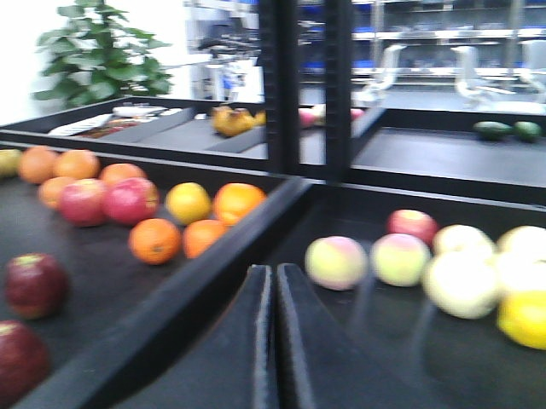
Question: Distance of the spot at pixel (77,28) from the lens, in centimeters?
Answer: Approx. 269.6 centimeters

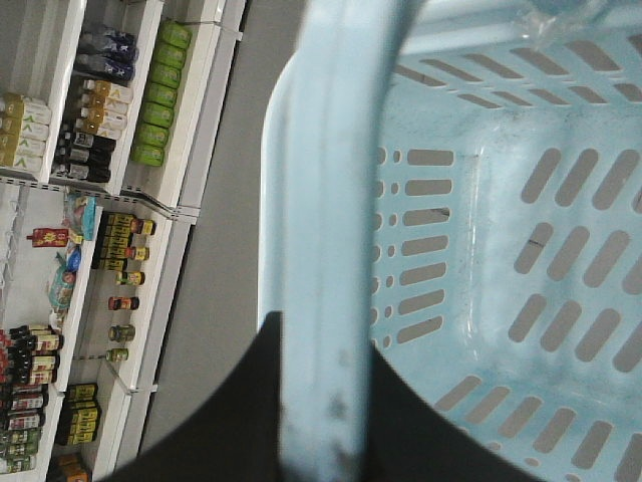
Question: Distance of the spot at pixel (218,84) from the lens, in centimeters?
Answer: Approx. 233.4 centimeters

